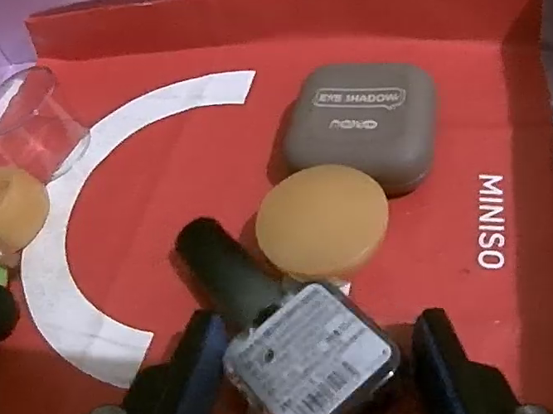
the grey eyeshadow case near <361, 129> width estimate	4.9 cm
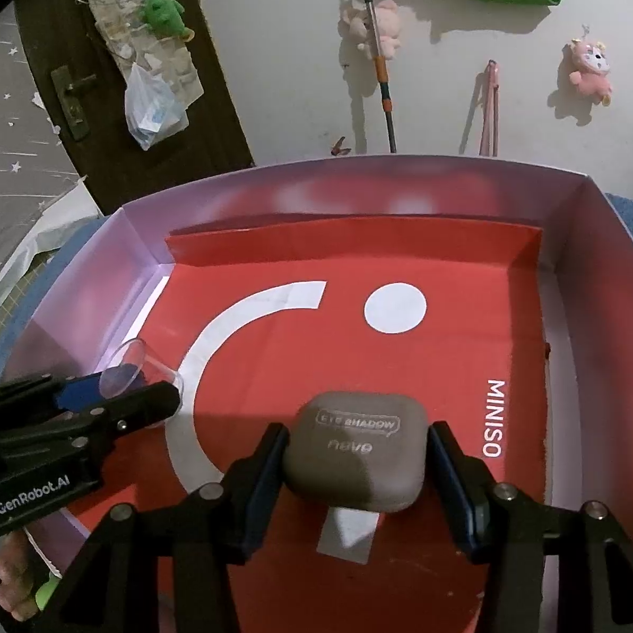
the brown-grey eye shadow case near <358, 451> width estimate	4.7 cm
